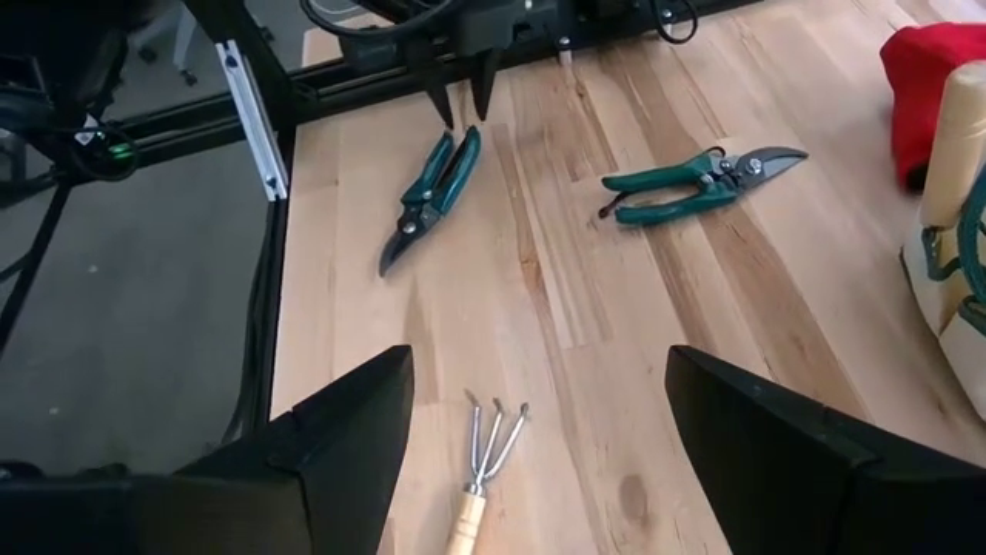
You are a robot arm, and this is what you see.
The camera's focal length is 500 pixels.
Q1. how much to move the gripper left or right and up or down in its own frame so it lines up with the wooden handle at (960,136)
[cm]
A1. right: 18, up: 4

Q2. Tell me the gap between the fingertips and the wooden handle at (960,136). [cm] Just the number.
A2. 22

